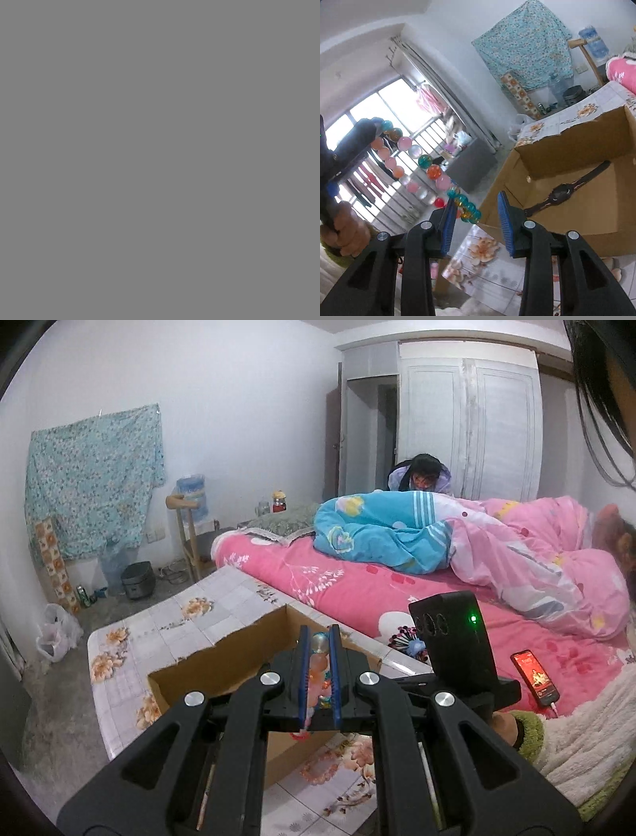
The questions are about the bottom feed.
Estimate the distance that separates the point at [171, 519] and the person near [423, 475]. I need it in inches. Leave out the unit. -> 78.2
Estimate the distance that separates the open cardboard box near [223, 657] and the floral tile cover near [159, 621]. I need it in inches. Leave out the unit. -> 13.1
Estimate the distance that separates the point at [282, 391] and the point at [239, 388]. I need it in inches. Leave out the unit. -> 20.7
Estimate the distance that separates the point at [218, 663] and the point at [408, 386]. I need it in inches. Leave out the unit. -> 122.6
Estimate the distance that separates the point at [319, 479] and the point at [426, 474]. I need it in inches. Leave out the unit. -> 71.2
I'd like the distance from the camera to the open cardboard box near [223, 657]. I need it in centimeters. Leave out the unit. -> 39.6
